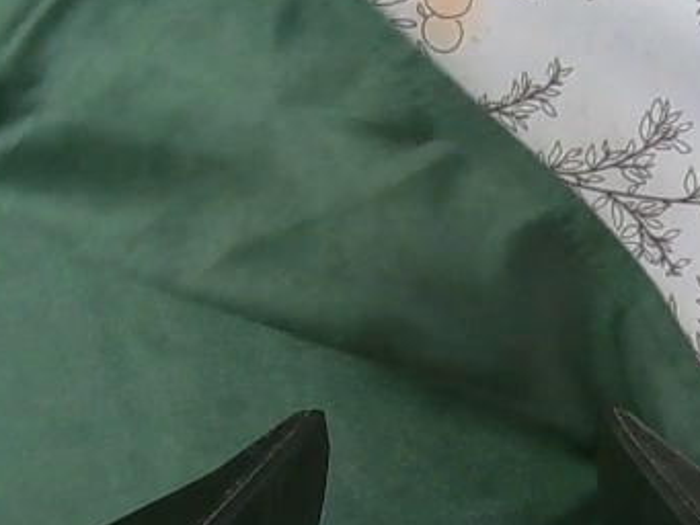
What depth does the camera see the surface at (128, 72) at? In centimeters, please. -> 20.1
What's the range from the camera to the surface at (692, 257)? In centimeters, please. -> 15.9
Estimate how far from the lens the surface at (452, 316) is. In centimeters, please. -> 17.7
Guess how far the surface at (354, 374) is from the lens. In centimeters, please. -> 19.4
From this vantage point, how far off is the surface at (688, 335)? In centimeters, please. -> 16.2
